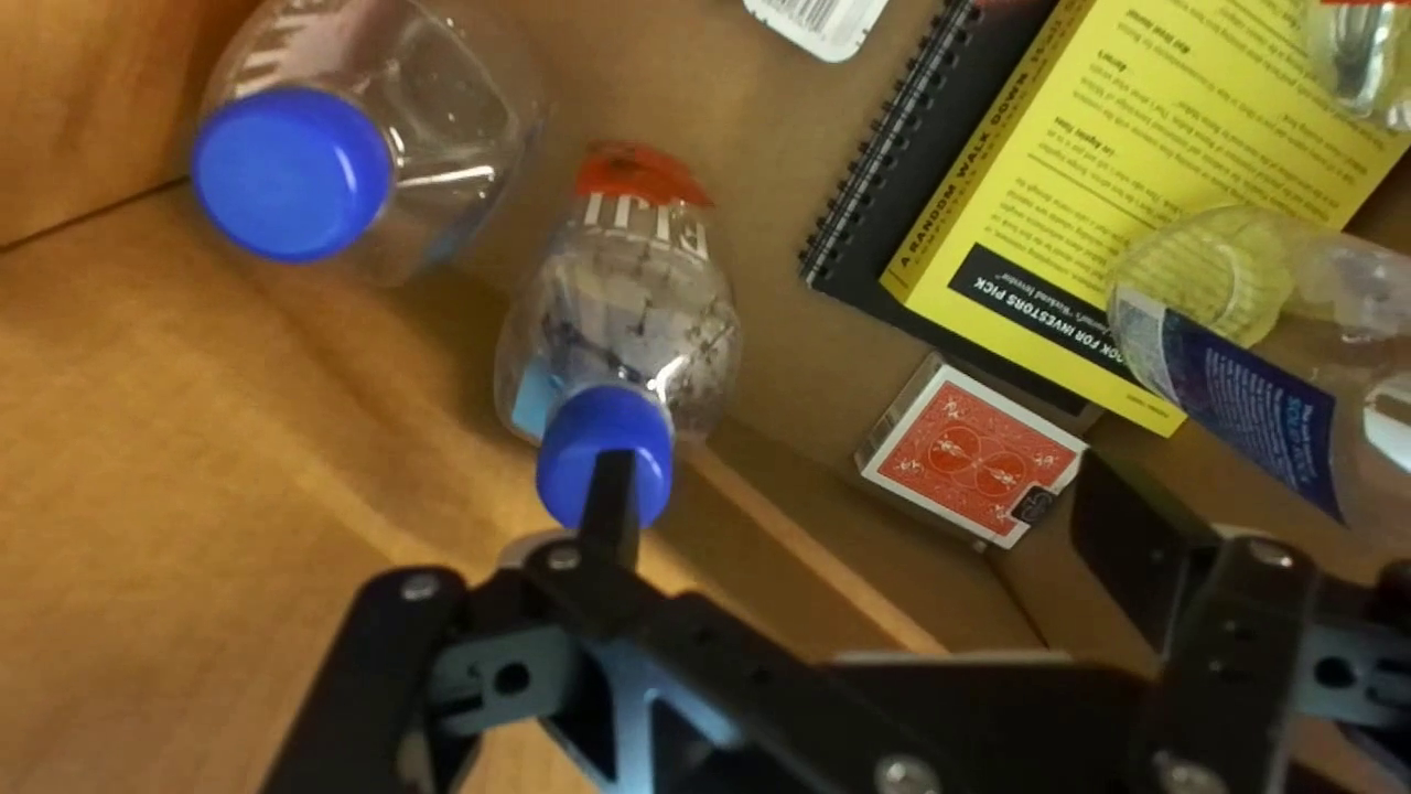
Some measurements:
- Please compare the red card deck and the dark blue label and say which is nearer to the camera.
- The dark blue label.
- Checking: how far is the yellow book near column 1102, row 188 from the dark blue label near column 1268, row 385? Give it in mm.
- 105 mm.
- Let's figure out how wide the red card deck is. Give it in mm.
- 66 mm.
